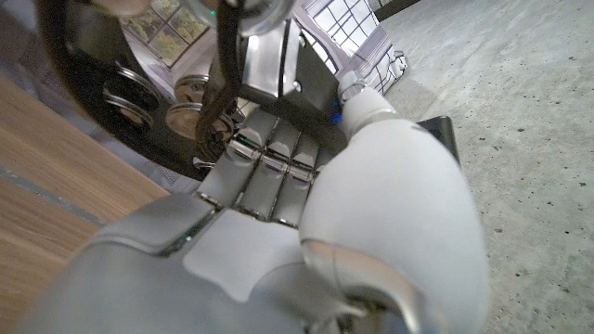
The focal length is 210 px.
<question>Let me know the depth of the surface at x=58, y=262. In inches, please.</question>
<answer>I'd estimate 8.4in.</answer>
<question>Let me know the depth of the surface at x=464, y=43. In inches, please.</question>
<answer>I'd estimate 26.7in.</answer>
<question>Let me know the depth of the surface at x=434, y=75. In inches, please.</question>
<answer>I'd estimate 26.5in.</answer>
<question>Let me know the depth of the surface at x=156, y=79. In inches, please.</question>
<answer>I'd estimate 18.5in.</answer>
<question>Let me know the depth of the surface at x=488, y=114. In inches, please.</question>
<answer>I'd estimate 17.8in.</answer>
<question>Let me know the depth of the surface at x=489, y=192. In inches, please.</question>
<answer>I'd estimate 13.9in.</answer>
